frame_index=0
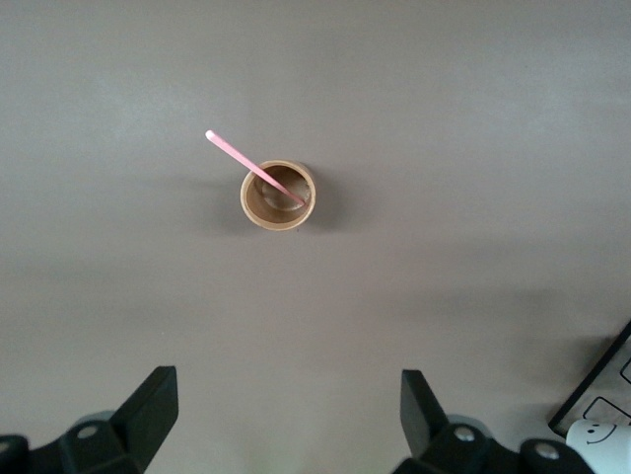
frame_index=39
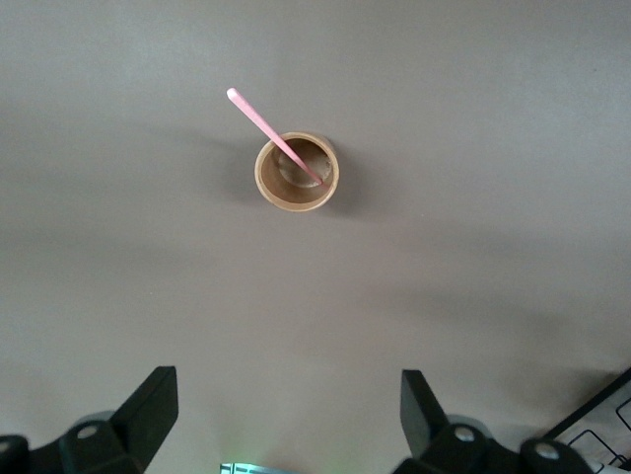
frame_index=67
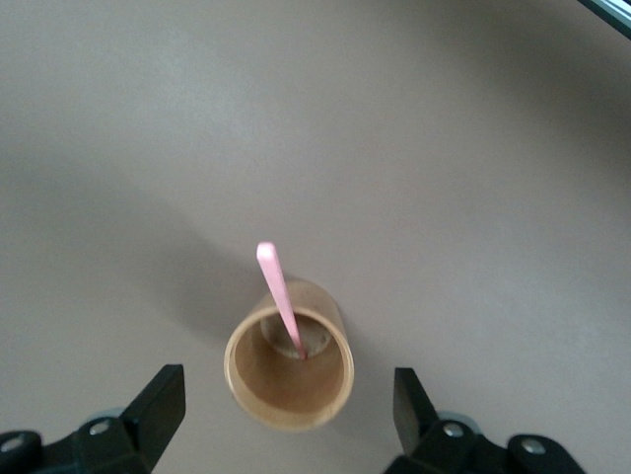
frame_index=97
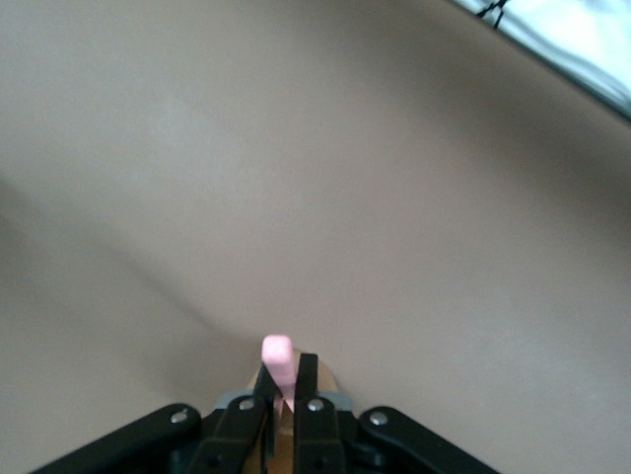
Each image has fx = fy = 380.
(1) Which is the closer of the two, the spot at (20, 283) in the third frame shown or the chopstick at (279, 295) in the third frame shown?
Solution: chopstick at (279, 295) in the third frame shown
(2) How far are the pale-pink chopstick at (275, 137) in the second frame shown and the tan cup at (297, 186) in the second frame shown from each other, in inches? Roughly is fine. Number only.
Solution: 6
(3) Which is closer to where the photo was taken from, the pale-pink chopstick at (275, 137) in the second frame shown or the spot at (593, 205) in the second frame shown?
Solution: pale-pink chopstick at (275, 137) in the second frame shown
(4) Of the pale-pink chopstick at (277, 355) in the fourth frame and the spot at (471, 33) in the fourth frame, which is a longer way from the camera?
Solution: spot at (471, 33) in the fourth frame
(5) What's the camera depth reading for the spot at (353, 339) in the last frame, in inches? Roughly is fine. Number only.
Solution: 14
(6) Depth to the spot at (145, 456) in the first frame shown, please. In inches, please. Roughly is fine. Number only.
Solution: 5
